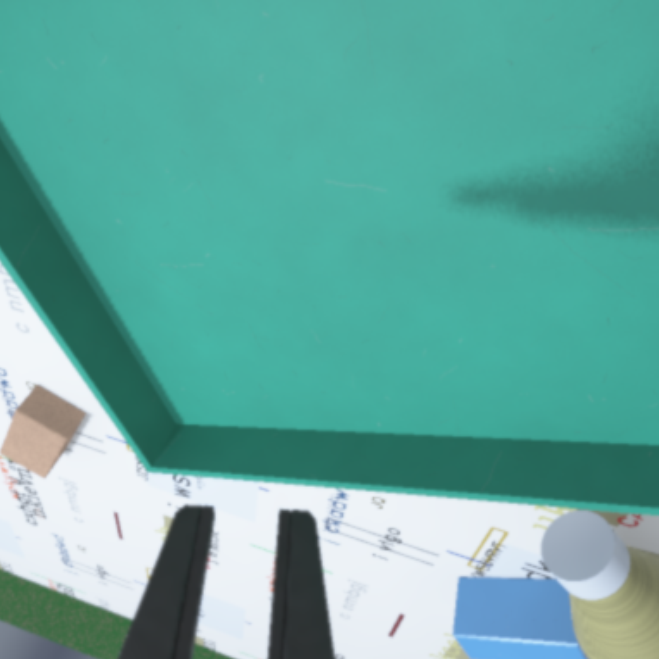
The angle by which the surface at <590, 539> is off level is 90 degrees.
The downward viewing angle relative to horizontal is 44 degrees.
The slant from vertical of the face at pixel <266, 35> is 90 degrees.
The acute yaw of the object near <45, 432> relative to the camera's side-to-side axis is 58 degrees.
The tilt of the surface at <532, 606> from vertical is 0 degrees.
